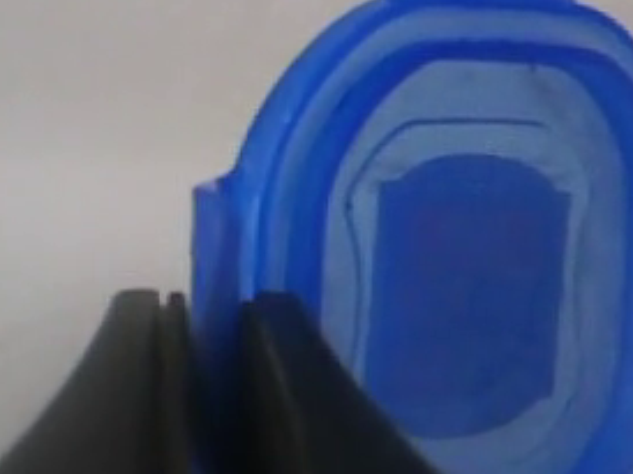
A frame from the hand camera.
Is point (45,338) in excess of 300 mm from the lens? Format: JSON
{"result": true}

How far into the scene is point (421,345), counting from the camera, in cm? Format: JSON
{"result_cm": 16.3}

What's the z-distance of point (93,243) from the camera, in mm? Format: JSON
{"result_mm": 454}

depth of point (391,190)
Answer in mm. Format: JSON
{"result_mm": 157}

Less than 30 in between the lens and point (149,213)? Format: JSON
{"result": true}

